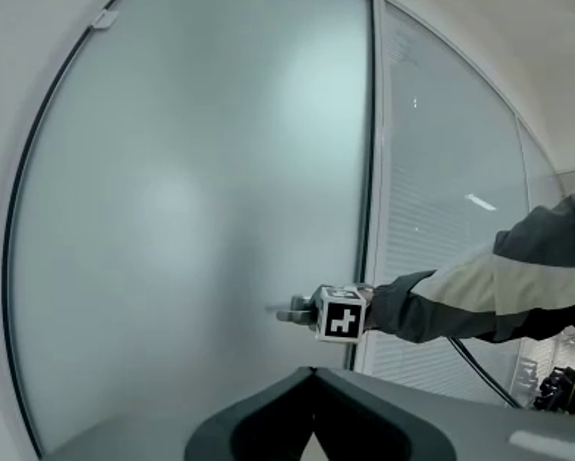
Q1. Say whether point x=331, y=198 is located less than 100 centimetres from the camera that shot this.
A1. Yes

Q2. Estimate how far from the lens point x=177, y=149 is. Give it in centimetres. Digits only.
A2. 46.6

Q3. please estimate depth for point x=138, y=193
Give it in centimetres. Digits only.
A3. 43.1

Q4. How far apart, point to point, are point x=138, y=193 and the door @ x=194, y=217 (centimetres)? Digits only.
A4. 13.1

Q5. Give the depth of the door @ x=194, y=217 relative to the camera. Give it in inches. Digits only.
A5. 18.1

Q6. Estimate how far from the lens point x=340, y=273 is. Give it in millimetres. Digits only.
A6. 530

